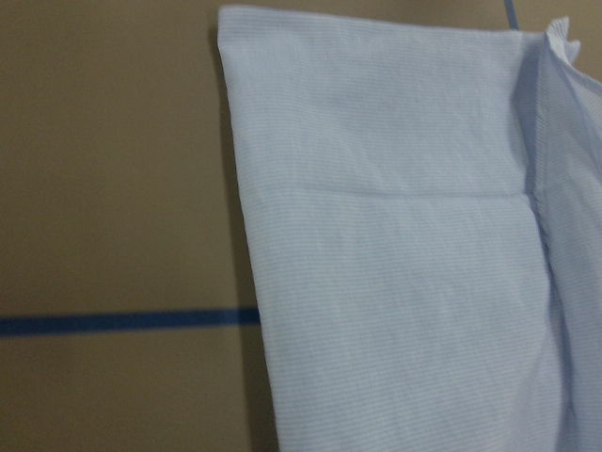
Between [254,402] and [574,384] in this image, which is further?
[574,384]

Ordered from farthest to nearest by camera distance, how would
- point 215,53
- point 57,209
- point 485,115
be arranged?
point 485,115, point 215,53, point 57,209

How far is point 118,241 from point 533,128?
299mm

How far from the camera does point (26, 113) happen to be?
234 millimetres

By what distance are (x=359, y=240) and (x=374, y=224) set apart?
0.016 m

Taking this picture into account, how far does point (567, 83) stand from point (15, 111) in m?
0.361

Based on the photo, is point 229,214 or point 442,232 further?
point 442,232

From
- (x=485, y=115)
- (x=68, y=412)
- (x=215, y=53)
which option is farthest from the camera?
(x=485, y=115)

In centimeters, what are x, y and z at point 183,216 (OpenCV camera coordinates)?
(-6.6, -0.7, 24.6)

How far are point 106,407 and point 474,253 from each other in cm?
23.0

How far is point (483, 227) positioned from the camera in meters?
0.295

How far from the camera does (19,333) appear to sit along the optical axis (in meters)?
0.205

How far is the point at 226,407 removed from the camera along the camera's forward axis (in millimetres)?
228

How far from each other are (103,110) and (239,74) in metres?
0.081

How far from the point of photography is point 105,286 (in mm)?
224

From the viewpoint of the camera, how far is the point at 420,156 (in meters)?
0.294

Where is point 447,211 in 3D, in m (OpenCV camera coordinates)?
(0.096, -0.011, 0.288)

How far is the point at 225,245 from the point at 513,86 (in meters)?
0.255

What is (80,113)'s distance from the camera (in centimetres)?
24.2

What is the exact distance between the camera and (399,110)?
0.974 feet

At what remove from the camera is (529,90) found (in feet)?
1.112

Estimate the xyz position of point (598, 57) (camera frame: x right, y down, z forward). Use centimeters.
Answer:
(27.8, -16.0, 40.6)
